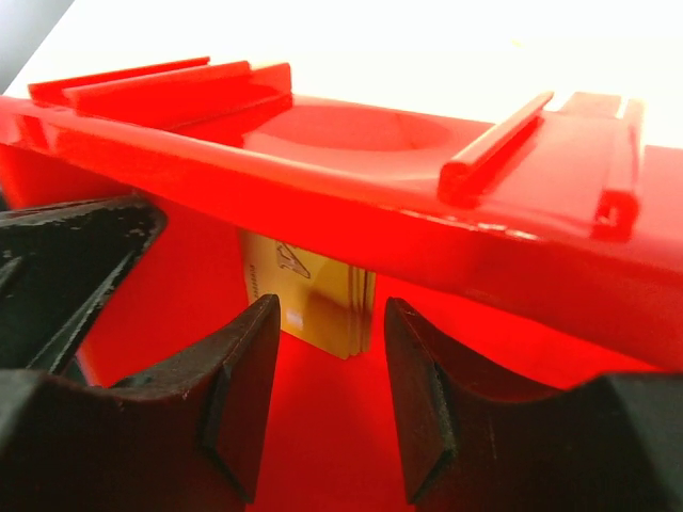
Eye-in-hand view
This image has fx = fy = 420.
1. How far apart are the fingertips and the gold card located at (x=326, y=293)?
0.9 cm
